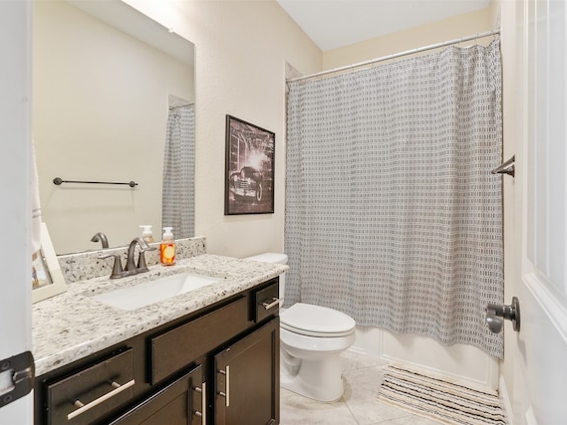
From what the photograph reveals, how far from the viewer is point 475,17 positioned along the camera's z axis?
2241 millimetres

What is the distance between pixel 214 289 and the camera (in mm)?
1014

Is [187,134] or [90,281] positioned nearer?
[90,281]

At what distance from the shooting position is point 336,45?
281cm

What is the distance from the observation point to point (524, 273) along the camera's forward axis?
54 cm

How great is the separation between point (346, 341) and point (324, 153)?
1398mm

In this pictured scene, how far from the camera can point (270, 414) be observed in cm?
131

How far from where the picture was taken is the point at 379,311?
2.11 meters

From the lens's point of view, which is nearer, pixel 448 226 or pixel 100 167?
pixel 100 167

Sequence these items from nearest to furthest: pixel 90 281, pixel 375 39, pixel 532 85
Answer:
pixel 532 85 → pixel 90 281 → pixel 375 39

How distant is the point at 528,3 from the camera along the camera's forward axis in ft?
1.64

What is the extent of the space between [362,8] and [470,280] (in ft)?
7.17

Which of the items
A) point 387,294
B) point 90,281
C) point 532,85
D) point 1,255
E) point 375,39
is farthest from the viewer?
point 375,39

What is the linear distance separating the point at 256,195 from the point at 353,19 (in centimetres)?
173

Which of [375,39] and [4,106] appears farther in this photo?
[375,39]

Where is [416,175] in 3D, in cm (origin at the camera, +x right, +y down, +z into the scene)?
(93, -26, 195)

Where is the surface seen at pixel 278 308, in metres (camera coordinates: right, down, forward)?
(-0.02, 0.45, 1.35)

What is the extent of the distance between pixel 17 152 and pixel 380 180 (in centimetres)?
202

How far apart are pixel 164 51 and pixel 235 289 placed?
4.03ft

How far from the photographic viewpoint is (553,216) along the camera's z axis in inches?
14.5

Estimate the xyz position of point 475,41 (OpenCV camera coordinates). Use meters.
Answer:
(1.51, -1.34, 2.18)

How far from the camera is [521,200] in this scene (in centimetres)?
58

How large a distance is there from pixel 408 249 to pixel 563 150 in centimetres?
176
